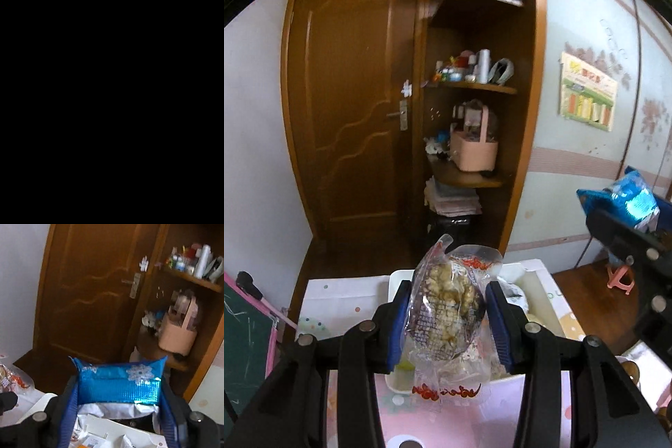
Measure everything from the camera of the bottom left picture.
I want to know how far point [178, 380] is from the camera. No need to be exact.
100 cm.

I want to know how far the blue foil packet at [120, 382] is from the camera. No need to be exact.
10 cm.

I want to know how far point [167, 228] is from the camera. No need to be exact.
114 cm.

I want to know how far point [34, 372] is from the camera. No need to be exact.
161 cm.

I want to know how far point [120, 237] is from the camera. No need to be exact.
126 cm.

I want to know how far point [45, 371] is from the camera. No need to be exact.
166 cm.

